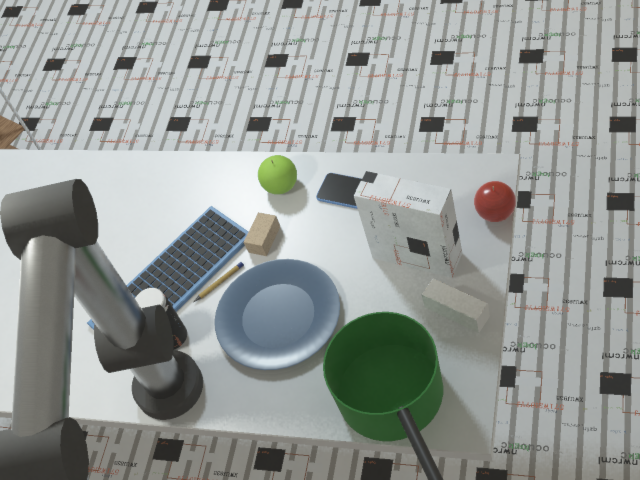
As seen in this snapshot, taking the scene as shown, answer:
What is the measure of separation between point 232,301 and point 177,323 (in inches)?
4.92

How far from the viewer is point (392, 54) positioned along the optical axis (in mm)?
3286

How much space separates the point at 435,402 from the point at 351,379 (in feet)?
0.581

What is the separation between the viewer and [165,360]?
177.8 cm

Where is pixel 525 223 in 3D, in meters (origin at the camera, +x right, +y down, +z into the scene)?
(0.564, -0.045, 2.808)

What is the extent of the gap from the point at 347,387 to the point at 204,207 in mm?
557

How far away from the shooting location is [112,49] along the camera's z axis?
3588 mm

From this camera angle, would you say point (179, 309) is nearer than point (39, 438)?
No

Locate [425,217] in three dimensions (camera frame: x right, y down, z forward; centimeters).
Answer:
(18.8, -4.0, 182.6)

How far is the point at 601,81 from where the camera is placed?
9.972 ft

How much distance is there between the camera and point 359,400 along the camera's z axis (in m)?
1.853

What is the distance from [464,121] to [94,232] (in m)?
1.745

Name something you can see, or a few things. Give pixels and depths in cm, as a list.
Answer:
- box (262,234): 207.3 cm
- pot (386,380): 186.4 cm

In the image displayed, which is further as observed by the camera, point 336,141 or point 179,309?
point 336,141

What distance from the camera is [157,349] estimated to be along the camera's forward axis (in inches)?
68.89

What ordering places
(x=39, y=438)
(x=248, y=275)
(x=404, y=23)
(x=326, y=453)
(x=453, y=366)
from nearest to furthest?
(x=39, y=438) < (x=453, y=366) < (x=248, y=275) < (x=326, y=453) < (x=404, y=23)

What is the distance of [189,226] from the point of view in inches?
84.95

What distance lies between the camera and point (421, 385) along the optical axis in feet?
6.049
